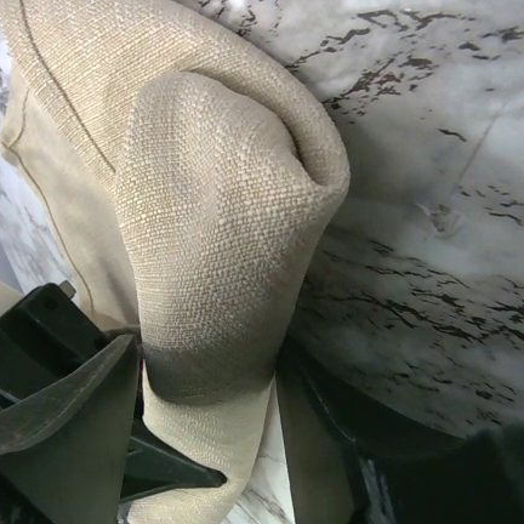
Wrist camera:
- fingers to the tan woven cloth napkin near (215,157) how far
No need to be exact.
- 7 centimeters.
